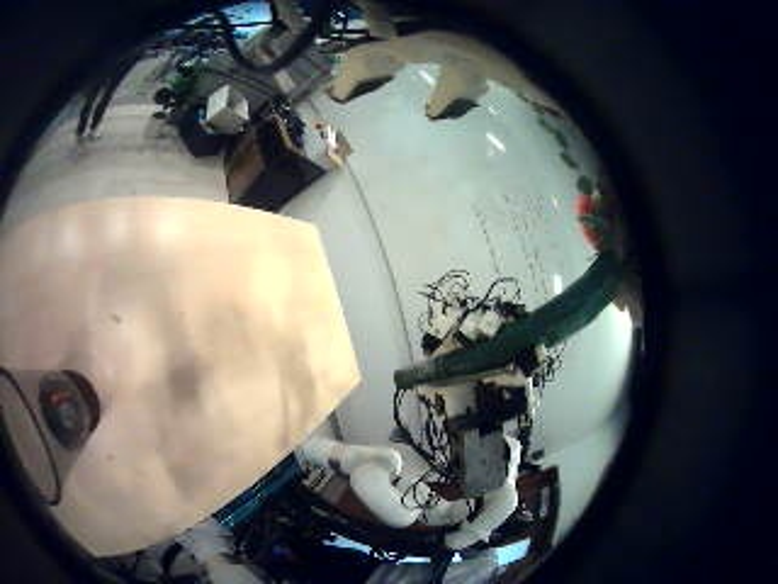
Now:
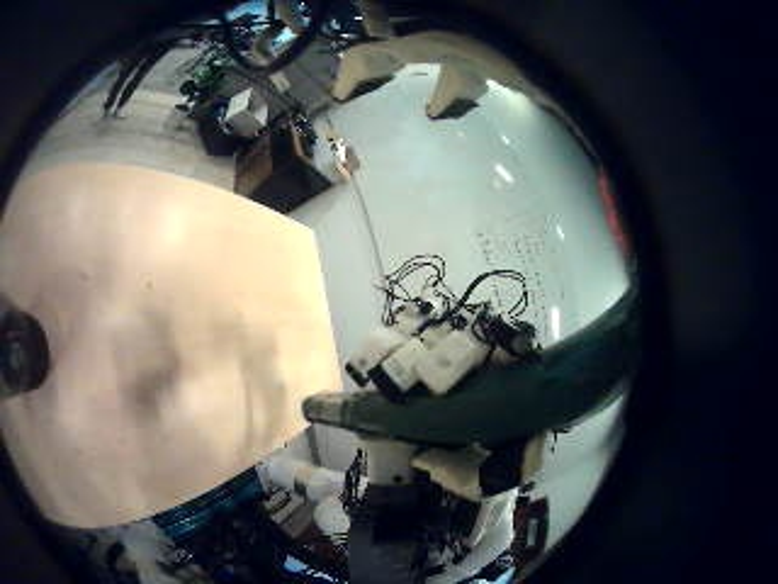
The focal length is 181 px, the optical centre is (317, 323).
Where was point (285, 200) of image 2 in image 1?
[280, 194]
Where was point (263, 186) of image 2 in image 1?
[257, 182]
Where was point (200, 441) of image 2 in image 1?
[249, 438]
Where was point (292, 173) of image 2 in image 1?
[285, 166]
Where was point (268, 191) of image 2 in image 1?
[263, 187]
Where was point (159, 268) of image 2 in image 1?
[187, 296]
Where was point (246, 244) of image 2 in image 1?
[259, 255]
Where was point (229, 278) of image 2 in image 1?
[251, 291]
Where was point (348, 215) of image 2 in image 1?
[346, 202]
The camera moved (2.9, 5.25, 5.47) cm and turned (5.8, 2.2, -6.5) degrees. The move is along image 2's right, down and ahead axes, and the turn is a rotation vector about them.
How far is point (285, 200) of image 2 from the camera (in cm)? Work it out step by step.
In image 1: (280, 194)
Lens distortion: too large to triangulate
Depth ~ 129.0 cm
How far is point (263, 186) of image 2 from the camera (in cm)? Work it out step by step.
In image 1: (257, 182)
Lens distortion: too large to triangulate
Depth ~ 107.4 cm
